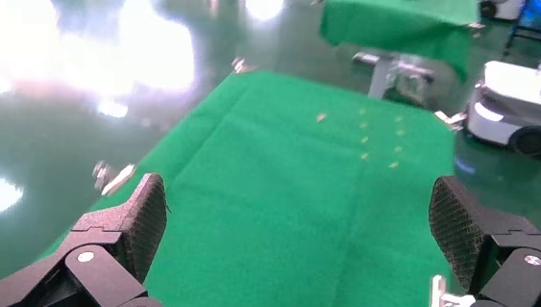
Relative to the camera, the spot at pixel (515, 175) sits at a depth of 176.6 centimeters.
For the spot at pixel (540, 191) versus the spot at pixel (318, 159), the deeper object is the spot at pixel (540, 191).
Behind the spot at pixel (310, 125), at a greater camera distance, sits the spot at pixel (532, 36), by 196.0 centimeters.
